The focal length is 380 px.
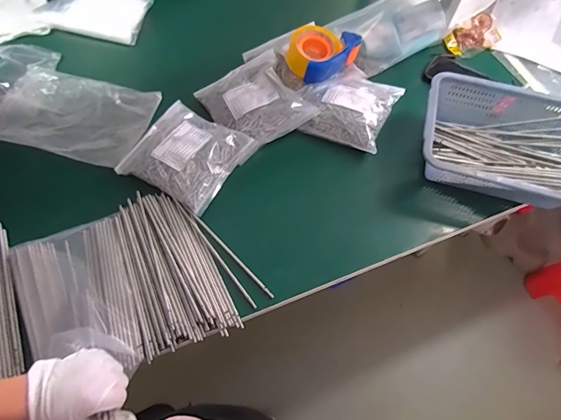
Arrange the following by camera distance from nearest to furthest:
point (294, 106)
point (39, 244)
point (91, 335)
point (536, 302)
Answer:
point (91, 335) < point (39, 244) < point (294, 106) < point (536, 302)

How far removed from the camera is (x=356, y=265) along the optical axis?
2.143ft

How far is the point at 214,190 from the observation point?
0.699 metres

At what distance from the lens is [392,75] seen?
0.872m

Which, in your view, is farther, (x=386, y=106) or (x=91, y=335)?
(x=386, y=106)

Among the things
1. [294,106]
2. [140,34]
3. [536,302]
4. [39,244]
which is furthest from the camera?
[536,302]

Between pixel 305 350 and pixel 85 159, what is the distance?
930 millimetres

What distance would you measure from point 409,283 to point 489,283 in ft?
0.888

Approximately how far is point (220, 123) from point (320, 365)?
2.946ft

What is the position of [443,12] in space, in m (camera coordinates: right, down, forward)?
(0.346, -0.420, 0.798)

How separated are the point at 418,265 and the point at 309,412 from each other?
618 mm

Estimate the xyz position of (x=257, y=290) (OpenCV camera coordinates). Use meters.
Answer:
(-0.036, 0.132, 0.634)

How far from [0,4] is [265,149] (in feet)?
2.240

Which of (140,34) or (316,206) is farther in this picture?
(140,34)

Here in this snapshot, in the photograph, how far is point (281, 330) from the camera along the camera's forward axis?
1336 millimetres

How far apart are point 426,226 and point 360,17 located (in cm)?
52.5

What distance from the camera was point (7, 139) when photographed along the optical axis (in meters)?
0.739

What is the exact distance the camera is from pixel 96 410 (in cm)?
42.0

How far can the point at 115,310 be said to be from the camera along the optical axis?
0.595 meters

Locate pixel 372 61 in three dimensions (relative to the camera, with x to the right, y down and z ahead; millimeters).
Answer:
(208, -334, 854)

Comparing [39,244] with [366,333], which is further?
[366,333]

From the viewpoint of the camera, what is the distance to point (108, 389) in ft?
1.417

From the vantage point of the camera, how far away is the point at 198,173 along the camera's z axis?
0.694 m
